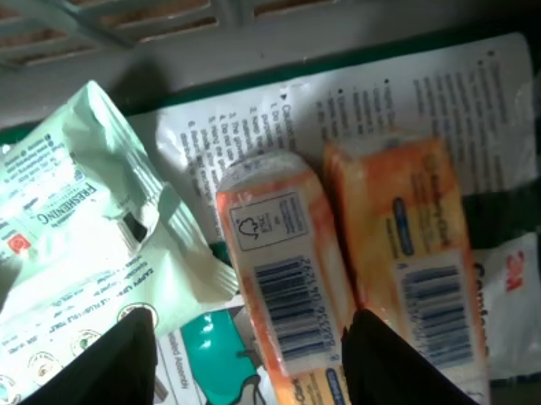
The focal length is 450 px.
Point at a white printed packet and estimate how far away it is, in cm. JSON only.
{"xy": [61, 239], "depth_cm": 13.6}
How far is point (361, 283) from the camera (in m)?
0.11
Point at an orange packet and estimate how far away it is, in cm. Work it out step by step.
Pixel: (390, 180)
Opposite edges: (355, 286), (473, 261)
Apparent span = sqrt((473 - 355)**2 + (286 - 261)**2) = 121 px
Actual span ~ 2.8 cm
Depth = focal length * actual span / apparent span = 450 * 2.8 / 121 = 10.4 cm
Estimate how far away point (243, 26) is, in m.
0.14
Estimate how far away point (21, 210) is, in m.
0.13
